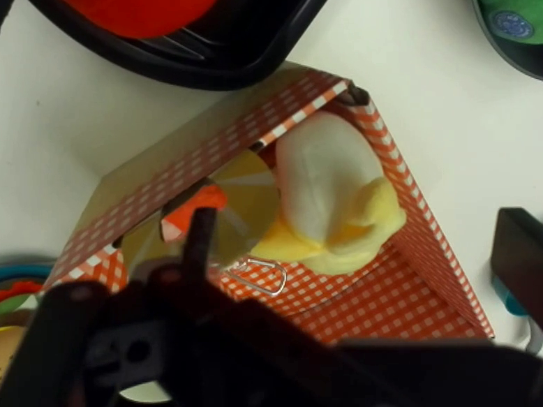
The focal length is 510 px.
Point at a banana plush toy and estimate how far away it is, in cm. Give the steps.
Location: (341, 214)
Opposite edges: (320, 273), (353, 127)
Span in pixels = sqrt((353 - 320)^2 + (273 - 127)^2) = 150 px
Real span: about 6.8 cm
Depth = focal length * real span / span in pixels = 510 * 6.8 / 150 = 23.1 cm
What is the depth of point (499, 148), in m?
0.40
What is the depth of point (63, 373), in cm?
8.6
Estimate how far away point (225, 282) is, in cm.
40.9
